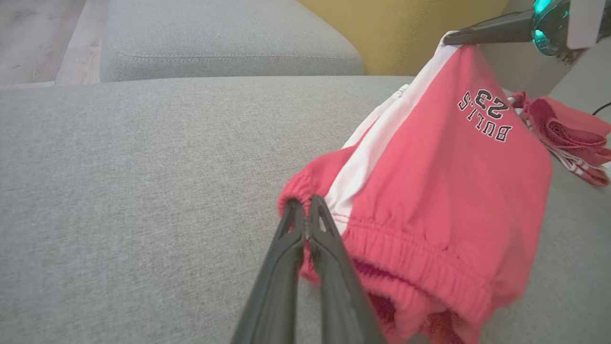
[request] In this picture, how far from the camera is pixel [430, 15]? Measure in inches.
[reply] 19.3 inches
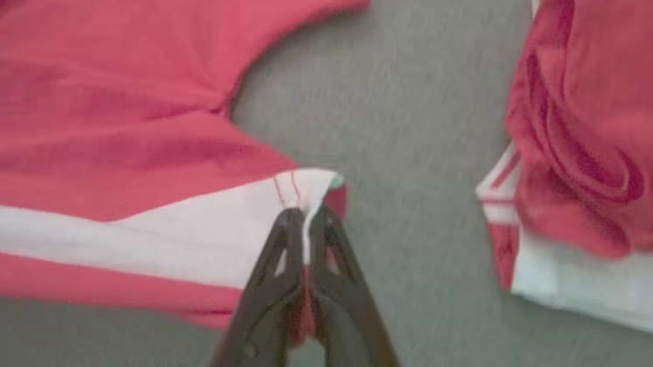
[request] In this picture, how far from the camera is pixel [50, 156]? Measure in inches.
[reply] 7.9 inches
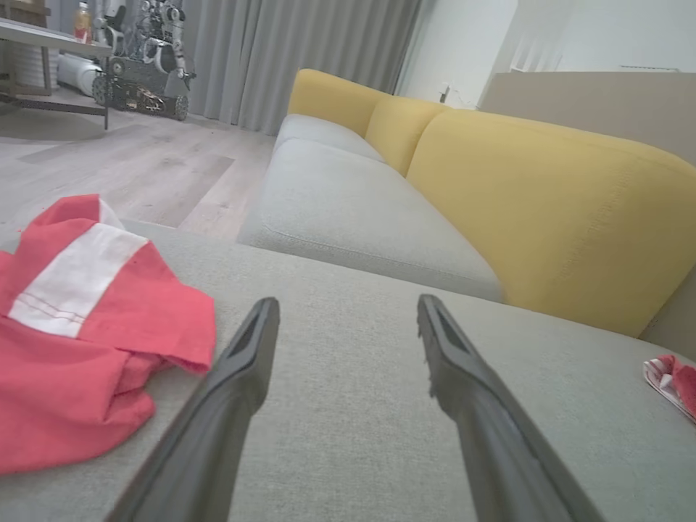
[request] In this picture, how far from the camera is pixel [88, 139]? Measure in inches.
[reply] 72.0 inches
